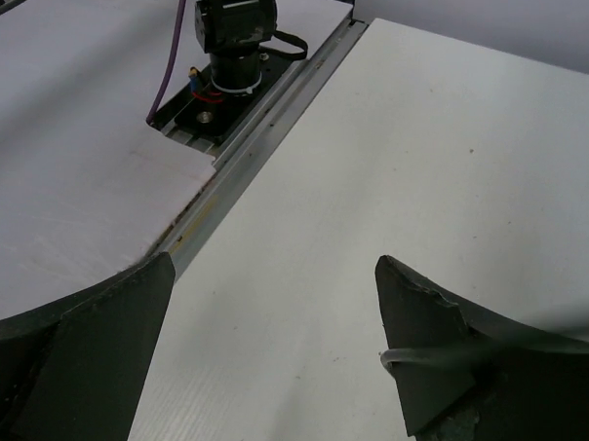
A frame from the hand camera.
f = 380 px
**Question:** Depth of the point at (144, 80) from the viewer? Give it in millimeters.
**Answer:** 519 millimeters

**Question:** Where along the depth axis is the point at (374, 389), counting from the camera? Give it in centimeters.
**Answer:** 29.6 centimeters

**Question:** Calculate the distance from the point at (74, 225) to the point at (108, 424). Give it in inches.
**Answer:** 12.9 inches

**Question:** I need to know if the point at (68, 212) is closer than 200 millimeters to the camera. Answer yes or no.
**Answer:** No

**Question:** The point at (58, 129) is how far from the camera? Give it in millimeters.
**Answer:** 454 millimeters

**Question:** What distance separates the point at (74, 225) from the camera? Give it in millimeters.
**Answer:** 372 millimeters

